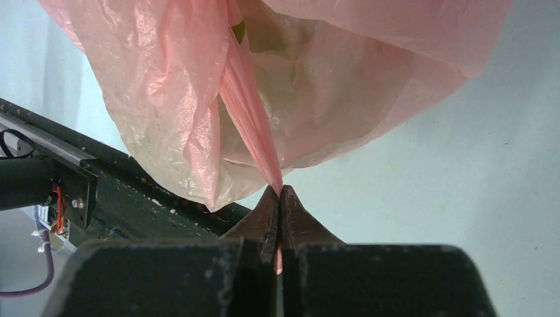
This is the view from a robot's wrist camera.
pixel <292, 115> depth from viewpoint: 15.7 cm
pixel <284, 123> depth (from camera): 15.5 cm
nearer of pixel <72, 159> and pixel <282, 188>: pixel <282, 188>
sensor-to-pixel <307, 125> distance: 16.0 cm
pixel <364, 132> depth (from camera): 17.1 cm
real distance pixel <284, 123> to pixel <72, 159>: 33.4 cm
